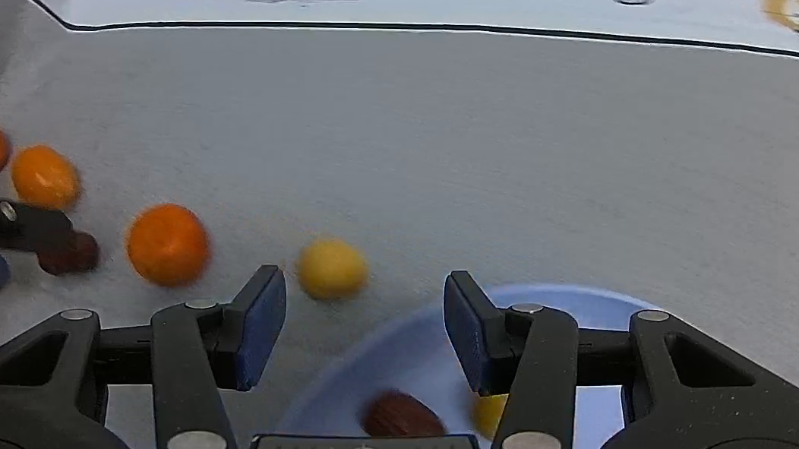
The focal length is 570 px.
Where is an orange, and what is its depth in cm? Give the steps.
Location: (168, 245)
Edges: (168, 203), (168, 287)
Size in pixels = 287 − 203 = 84 px
True size ≈ 3.8 cm
Depth = focal length × true size ÷ size in pixels = 570 × 3.8 ÷ 84 = 25.8 cm
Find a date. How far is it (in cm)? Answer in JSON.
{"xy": [400, 415], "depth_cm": 18.9}
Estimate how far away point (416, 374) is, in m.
0.20
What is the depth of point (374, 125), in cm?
30.5
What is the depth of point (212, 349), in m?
0.10
